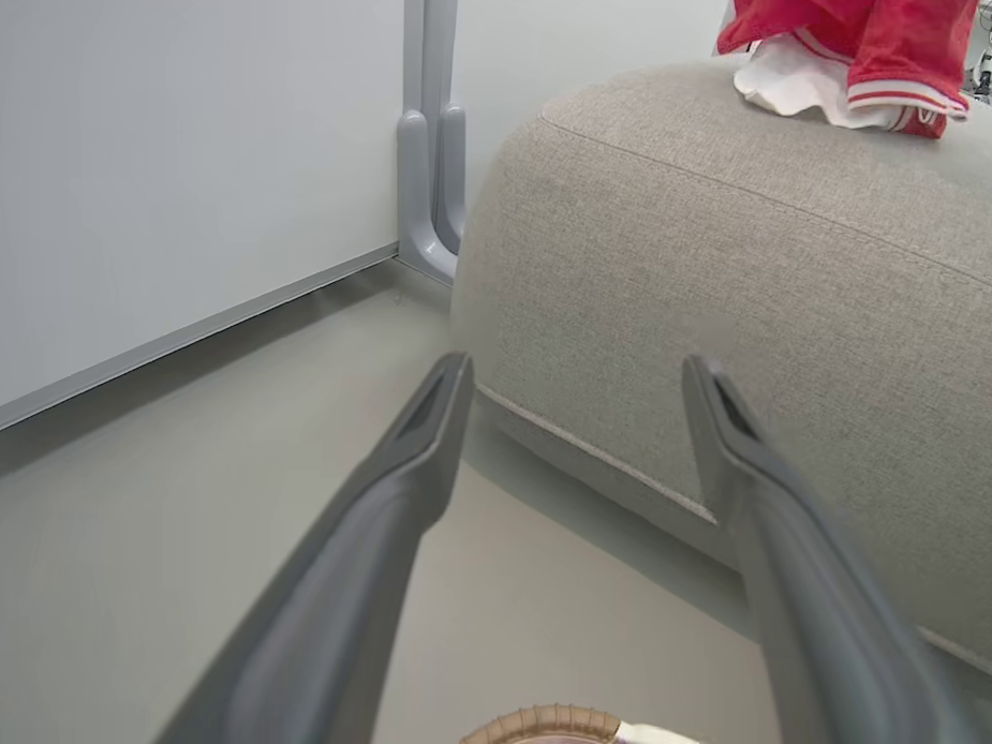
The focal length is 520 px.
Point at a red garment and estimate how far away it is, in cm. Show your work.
Location: (884, 21)
Opposite edges: (727, 26), (965, 55)
Apparent span = √((965 − 727)² + (55 − 26)²) = 240 px
Actual span ≈ 15.4 cm
Depth = focal length × actual span / apparent span = 520 × 15.4 / 240 = 33.4 cm
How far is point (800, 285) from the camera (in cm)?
28.2
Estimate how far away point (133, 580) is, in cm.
35.3
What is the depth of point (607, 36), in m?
0.847
